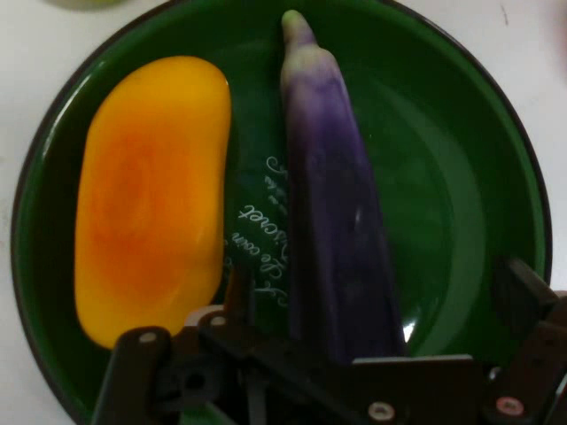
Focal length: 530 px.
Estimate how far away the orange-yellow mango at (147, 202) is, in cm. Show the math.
Physical span ≈ 5.9 cm
Edge pixels: (77, 198), (223, 207)
Apparent span = √((223 - 77)² + (207 - 198)²) = 146 px
Distance from the camera = focal length × physical span / apparent span = 530 × 5.9 / 146 = 21.4 cm
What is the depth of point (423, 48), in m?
0.251
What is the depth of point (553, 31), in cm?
27.2
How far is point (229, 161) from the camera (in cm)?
25.5
